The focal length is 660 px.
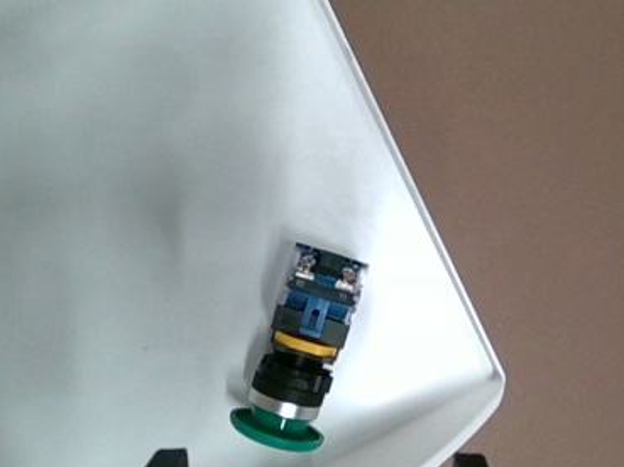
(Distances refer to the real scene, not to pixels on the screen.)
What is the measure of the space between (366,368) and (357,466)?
4.4 centimetres

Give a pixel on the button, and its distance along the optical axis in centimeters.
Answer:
[305,346], 26.8 centimeters

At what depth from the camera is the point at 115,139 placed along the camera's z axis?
27.9cm

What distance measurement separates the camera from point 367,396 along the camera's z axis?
29.1 centimetres

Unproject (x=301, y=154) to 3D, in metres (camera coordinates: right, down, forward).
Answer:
(-0.004, -0.033, 0.282)

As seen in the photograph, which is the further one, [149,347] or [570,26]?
[570,26]

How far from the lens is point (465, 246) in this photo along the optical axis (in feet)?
1.151

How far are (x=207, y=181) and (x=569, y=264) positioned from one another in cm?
20.2

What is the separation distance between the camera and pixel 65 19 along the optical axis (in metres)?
0.271

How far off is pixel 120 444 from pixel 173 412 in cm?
2.6

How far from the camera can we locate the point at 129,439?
283 millimetres

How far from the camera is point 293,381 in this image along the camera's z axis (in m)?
0.267

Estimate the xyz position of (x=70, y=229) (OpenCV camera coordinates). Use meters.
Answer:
(-0.100, -0.002, 0.281)

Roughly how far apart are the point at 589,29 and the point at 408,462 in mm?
253

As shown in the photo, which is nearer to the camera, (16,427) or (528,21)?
(16,427)

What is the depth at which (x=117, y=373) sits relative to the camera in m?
0.283

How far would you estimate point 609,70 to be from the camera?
0.349 meters
